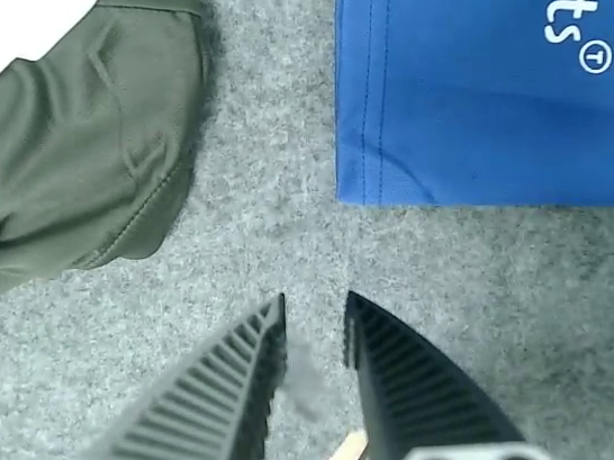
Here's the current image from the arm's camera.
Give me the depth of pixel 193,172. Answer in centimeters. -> 21.6 centimeters from the camera.
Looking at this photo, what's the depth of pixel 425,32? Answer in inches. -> About 7.6 inches.
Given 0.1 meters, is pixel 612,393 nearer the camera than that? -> nope
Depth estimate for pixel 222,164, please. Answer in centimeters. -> Depth: 21.4 centimeters.
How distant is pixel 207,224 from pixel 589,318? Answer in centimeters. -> Approximately 17.1 centimeters.
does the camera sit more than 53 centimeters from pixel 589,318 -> nope
